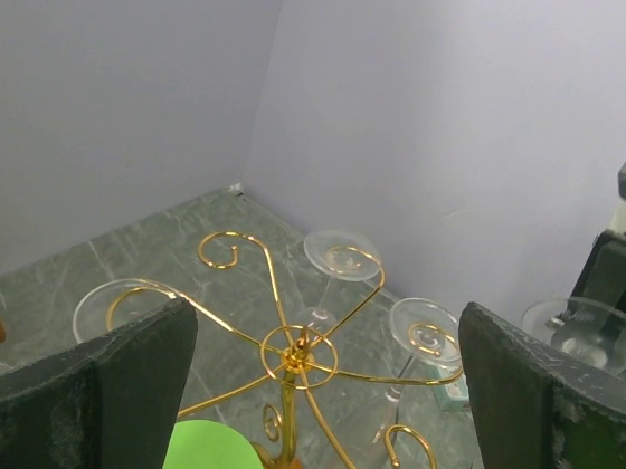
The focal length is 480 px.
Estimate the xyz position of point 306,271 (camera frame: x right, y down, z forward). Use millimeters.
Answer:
(-10, 72, 930)

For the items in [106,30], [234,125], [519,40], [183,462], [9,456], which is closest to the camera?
[9,456]

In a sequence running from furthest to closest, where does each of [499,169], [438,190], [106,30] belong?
[438,190] → [499,169] → [106,30]

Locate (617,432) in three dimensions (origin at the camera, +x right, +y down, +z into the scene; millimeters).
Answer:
(39, 25, 58)

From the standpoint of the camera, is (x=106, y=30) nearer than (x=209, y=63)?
Yes

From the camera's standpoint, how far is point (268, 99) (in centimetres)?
100.5

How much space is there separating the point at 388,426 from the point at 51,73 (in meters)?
0.660

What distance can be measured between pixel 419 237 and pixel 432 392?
0.294 meters

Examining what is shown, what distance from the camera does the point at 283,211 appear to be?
108.9cm

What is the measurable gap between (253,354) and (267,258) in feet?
0.746

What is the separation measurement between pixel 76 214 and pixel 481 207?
672mm

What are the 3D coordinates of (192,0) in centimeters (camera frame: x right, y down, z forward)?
(-17.9, -35.2, 74.4)

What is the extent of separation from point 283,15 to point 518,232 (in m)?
0.589

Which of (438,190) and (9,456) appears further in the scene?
(438,190)

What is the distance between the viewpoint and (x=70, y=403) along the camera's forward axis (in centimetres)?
8.3

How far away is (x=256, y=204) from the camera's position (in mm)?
1063

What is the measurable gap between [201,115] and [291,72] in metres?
0.196

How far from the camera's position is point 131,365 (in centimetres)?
10.5

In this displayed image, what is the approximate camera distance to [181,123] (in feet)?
2.857

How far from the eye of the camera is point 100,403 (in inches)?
3.62

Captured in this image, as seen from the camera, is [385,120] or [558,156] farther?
[385,120]

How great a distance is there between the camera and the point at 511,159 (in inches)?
30.53

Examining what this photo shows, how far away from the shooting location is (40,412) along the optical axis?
7.5 centimetres
